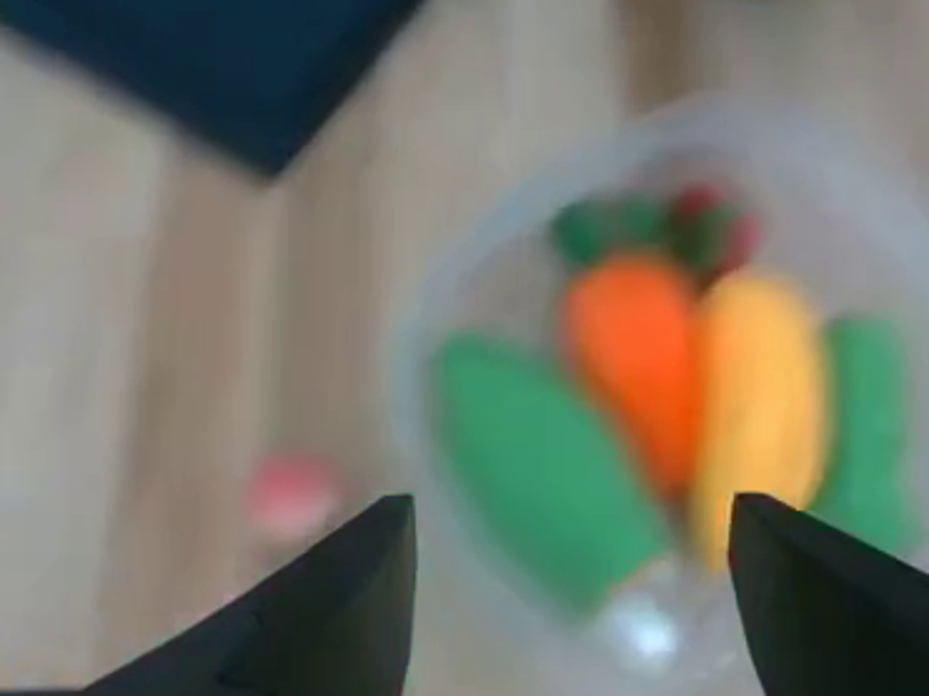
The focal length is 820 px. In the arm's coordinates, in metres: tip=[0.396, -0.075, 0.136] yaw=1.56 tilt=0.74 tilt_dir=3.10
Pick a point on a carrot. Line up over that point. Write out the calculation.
Carrot: pixel (632, 296)
Spot straight below the gripper: (523, 610)
Offset right in the picture: about 0.032 m
Offset up in the picture: about 0.088 m
Picture right, in the arm's axes = (cos(yaw), sin(yaw)) = (cos(1.56), sin(1.56)) = (0.011, 1.000)
Picture up, in the arm's axes = (-sin(yaw), cos(yaw)) = (-1.000, 0.011)
Move = offset right * picture right + offset up * picture up = 0.032 * (0.011, 1.000) + 0.088 * (-1.000, 0.011) = (-0.088, 0.033) m
New position = tip + move = (0.396, -0.075) + (-0.088, 0.033) = (0.308, -0.042) m
Length of the move = sqrt((-0.088)^2 + 0.033^2) = 0.094 m
Lined up before the move (within 0.02 m)? 0.094 >= 0.02, so no
